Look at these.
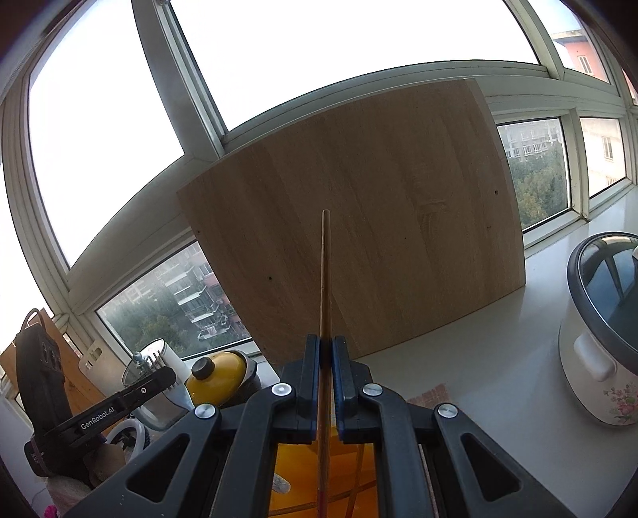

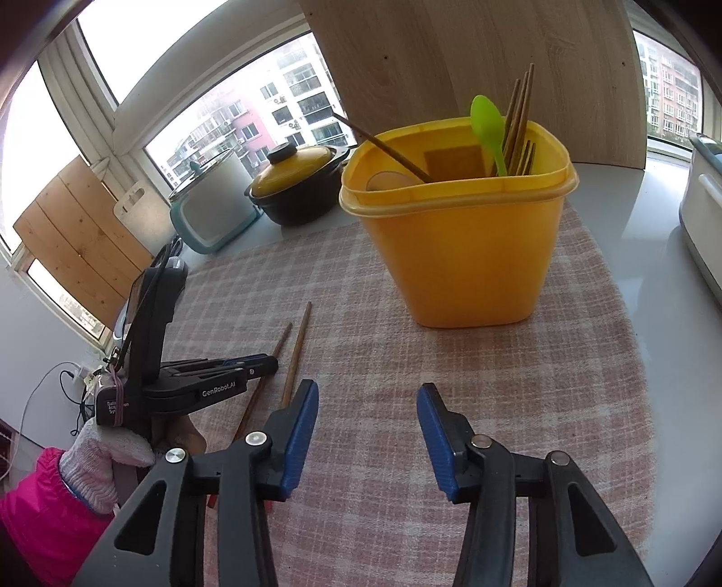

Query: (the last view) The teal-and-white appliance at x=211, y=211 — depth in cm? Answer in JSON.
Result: {"result_cm": 43.9}
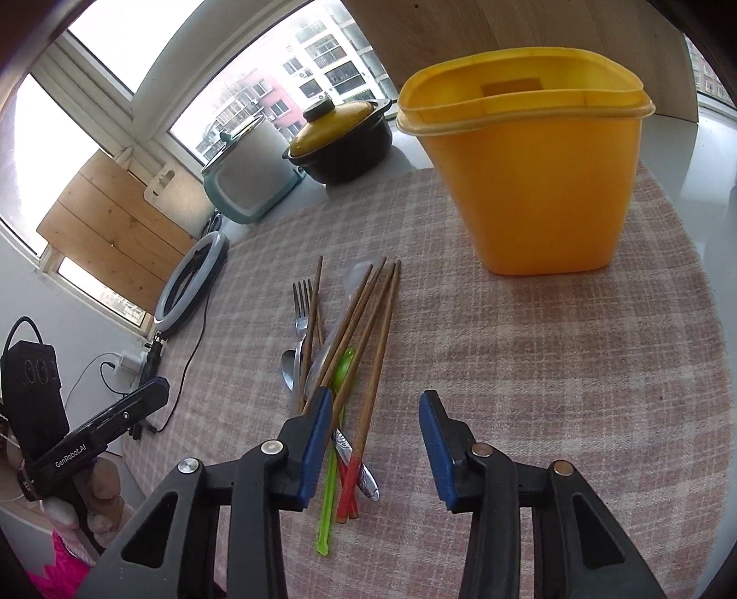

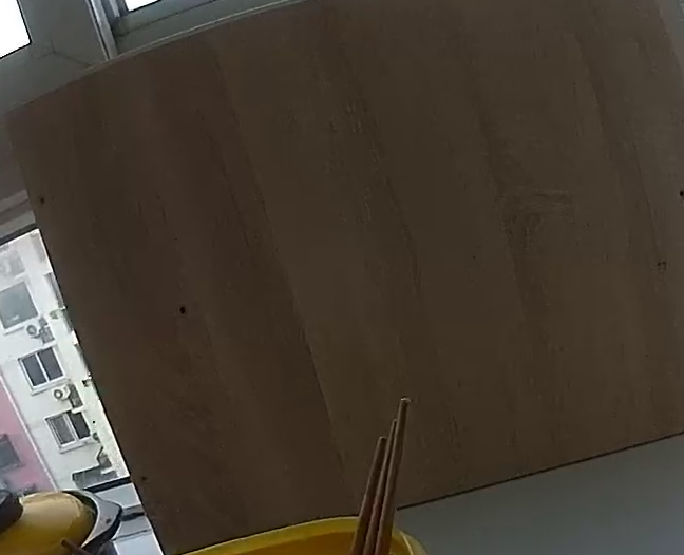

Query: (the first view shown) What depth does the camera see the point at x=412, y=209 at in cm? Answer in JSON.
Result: {"result_cm": 34.3}
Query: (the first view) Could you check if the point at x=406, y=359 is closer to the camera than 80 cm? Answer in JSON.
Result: {"result": true}
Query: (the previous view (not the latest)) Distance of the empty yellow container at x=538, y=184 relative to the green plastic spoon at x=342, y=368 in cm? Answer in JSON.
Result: {"result_cm": 18.9}
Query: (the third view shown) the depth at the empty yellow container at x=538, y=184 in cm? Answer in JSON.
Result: {"result_cm": 11.0}
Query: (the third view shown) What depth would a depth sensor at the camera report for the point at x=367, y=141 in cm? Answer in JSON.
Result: {"result_cm": 33.5}
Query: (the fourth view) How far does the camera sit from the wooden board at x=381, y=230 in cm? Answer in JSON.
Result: {"result_cm": 48.4}
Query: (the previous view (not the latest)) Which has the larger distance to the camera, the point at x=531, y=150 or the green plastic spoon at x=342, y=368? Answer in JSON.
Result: {"result": "green plastic spoon at x=342, y=368"}
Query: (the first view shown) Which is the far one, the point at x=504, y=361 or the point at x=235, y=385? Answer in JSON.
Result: {"result": "point at x=235, y=385"}
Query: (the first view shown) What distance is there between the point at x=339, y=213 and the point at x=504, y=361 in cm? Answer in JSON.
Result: {"result_cm": 34.8}
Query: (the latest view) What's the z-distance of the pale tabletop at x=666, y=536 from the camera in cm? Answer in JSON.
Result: {"result_cm": 39.2}
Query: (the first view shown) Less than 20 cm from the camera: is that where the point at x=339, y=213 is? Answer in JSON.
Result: {"result": false}
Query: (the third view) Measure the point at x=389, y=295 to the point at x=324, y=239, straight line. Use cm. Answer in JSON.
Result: {"result_cm": 14.5}
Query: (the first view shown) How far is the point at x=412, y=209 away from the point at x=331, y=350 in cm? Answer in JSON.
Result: {"result_cm": 29.8}
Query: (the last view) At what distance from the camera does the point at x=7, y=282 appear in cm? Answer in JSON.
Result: {"result_cm": 59.0}
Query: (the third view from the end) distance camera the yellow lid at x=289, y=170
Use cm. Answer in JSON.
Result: {"result_cm": 36.5}
